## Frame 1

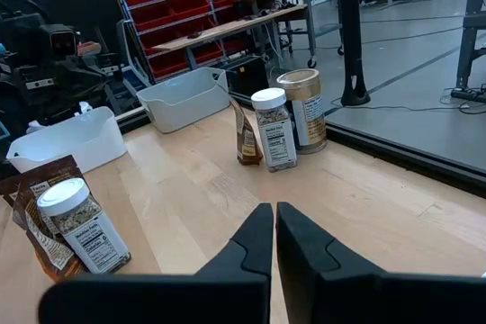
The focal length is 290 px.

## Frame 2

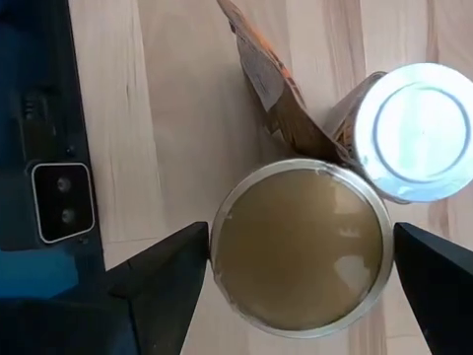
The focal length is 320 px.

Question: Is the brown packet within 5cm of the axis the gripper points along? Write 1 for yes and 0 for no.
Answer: 1

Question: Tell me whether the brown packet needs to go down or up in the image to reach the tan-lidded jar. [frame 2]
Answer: Down.

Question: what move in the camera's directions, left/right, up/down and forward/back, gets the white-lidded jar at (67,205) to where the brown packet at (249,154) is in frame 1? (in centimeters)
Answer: Right 17.2cm, up 5.3cm, forward 16.4cm.

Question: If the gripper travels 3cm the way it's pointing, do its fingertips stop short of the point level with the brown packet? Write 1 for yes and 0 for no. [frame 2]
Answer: 0

